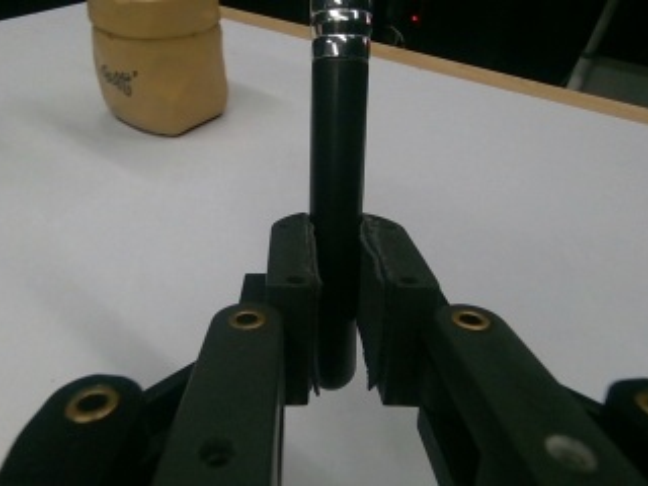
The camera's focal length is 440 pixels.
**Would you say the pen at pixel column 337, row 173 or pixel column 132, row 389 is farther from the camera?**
pen at pixel column 337, row 173

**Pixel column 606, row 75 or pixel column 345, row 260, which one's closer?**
pixel column 345, row 260

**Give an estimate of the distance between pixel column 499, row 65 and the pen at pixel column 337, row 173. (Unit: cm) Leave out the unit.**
165

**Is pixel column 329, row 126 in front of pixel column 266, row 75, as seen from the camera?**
yes

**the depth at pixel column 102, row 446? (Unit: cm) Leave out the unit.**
4

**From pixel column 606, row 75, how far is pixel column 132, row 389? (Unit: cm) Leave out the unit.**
168

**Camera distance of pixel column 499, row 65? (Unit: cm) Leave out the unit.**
151

